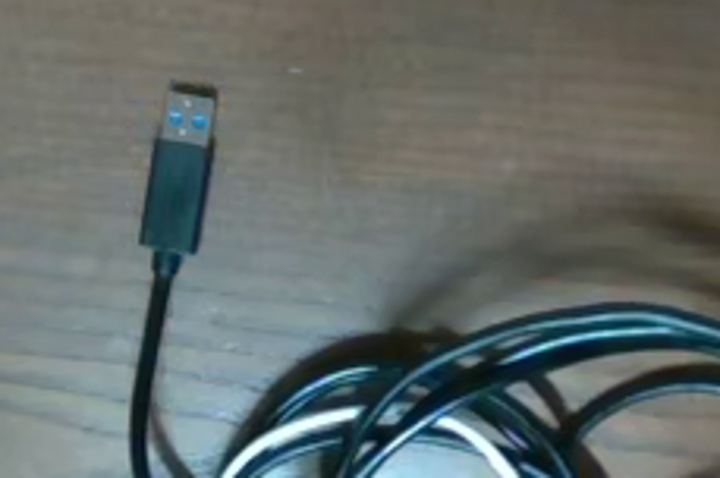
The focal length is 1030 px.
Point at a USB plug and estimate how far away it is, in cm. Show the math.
Location: (177, 158)
Edge pixels: (166, 269), (192, 85)
Size in the image = √((192 − 166)² + (269 − 85)²) = 186 px
Actual size ≈ 4.7 cm
Distance from the camera = focal length × actual size ÷ size in the image = 1030 × 4.7 ÷ 186 = 26.0 cm
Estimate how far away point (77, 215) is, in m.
0.267
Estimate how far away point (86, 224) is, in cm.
26.8
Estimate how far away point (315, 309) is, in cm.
27.0
